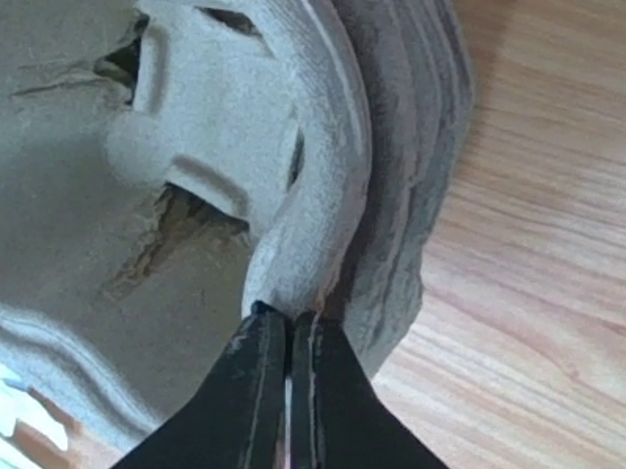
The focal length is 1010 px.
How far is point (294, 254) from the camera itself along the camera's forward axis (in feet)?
0.478

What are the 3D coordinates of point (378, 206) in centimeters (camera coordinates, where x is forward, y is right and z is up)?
(14.7, 0.9, 0.4)

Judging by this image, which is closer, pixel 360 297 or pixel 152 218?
pixel 360 297

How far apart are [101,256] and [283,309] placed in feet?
0.234

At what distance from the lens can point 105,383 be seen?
0.614ft

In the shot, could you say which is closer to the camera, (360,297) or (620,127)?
(360,297)

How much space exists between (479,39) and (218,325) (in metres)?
0.077

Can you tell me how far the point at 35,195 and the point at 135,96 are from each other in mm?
29

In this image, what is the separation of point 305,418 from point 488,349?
0.137 metres

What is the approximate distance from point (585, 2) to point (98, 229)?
0.350ft

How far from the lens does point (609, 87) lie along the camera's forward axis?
193 mm

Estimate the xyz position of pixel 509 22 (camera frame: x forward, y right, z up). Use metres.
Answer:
(0.198, 0.038, 0.041)

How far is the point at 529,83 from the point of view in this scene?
0.201 m

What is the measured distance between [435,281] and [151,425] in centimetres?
7.9

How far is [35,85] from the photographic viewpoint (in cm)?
20.1

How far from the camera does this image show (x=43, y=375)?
192 millimetres

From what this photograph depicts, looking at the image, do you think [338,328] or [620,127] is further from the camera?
[620,127]

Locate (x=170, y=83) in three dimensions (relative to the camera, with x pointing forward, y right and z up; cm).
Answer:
(20.9, -3.0, 3.1)

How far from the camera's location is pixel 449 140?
15.6 cm

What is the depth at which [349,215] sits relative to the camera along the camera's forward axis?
0.469ft

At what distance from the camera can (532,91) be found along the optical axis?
0.201m
